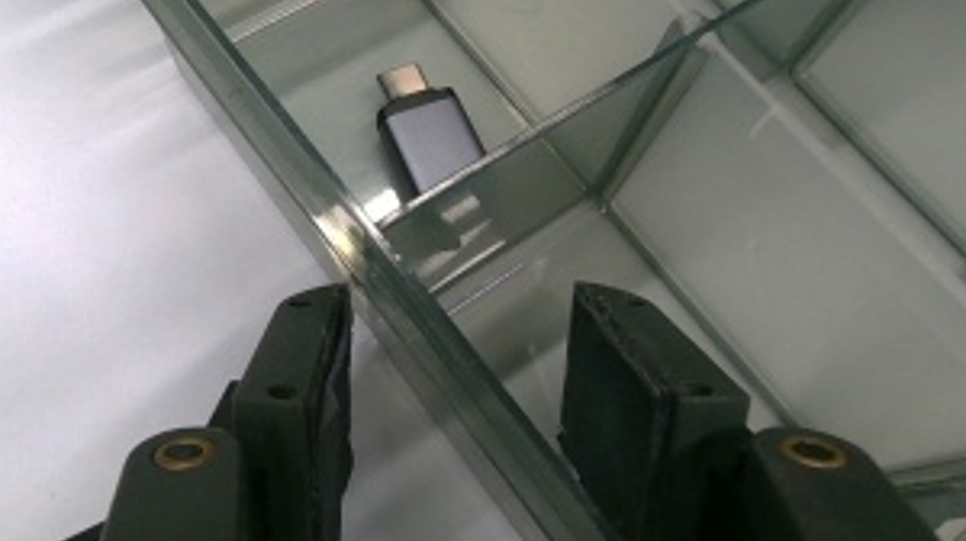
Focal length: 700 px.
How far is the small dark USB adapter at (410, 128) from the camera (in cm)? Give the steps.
Actual size ≈ 1.4 cm
Opposite edges: (383, 142), (458, 105)
Size in the image = sqrt((458 - 383)^2 + (142 - 105)^2) = 84 px
Depth = focal length * actual size / size in the image = 700 * 1.4 / 84 = 11.7 cm
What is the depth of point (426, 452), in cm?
10.8
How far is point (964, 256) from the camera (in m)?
0.122
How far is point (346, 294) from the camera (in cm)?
8.9
